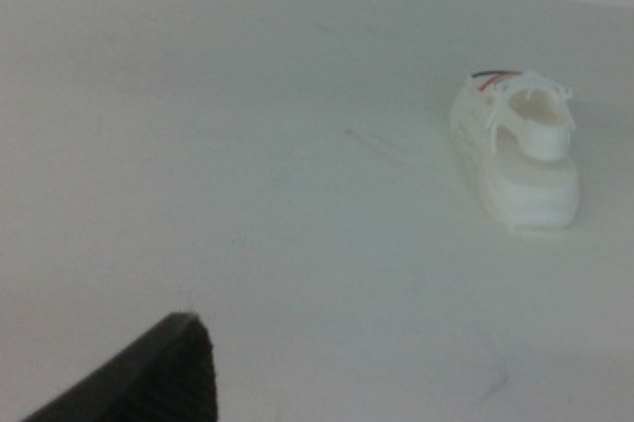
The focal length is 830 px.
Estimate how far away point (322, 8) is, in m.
0.576
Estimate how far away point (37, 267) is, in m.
0.332
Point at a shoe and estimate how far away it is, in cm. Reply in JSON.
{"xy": [510, 123], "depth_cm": 39.4}
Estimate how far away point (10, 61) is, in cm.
46.4
